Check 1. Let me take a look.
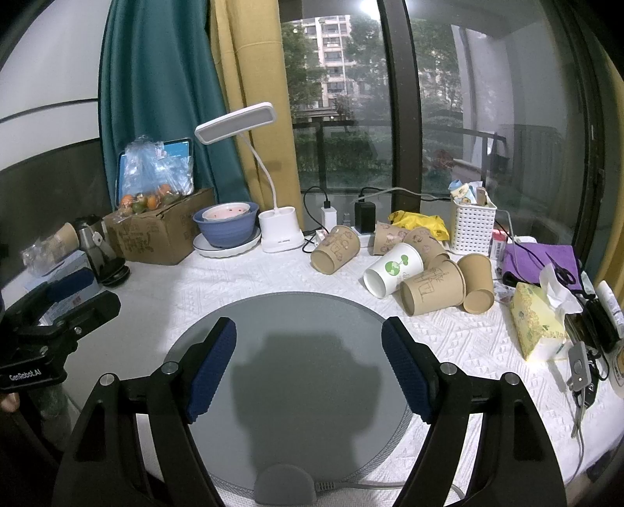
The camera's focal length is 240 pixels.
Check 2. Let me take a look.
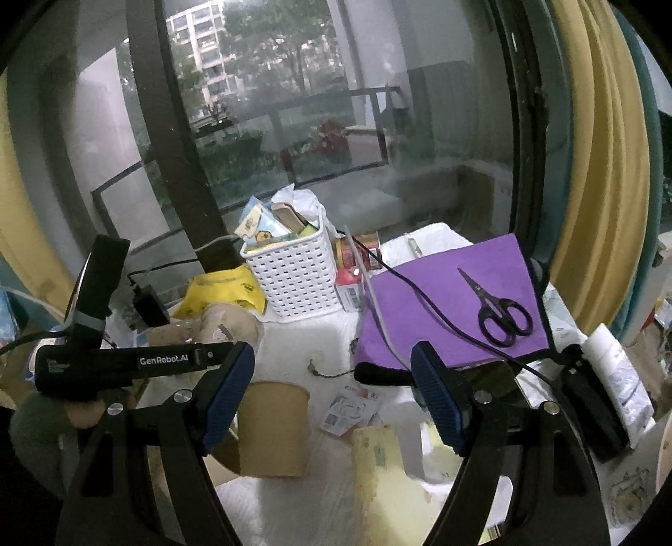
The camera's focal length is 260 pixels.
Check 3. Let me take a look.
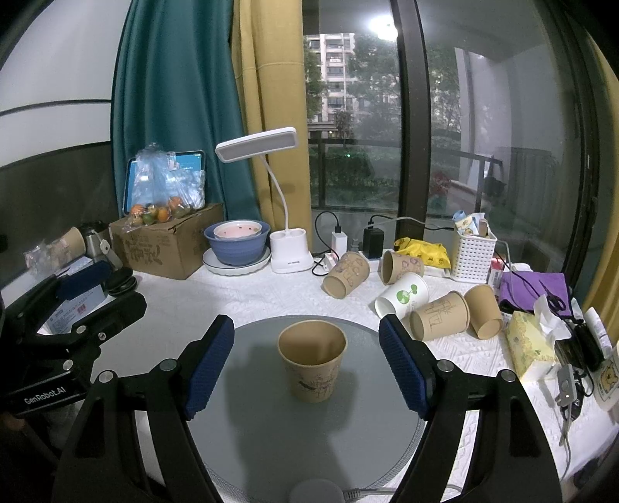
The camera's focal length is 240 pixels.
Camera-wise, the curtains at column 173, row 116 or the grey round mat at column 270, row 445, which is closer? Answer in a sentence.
The grey round mat sits closer.
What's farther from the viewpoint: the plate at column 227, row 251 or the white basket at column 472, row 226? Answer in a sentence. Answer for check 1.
The plate is deeper.
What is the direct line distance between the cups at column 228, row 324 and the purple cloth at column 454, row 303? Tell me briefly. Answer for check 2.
~0.234 m
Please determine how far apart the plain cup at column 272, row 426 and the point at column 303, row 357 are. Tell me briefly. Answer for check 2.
Around 0.123 m.
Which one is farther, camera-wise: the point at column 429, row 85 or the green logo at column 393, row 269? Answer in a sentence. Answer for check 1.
It's the point at column 429, row 85.
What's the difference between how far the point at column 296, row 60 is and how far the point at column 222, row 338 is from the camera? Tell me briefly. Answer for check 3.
Just about 0.299 m.
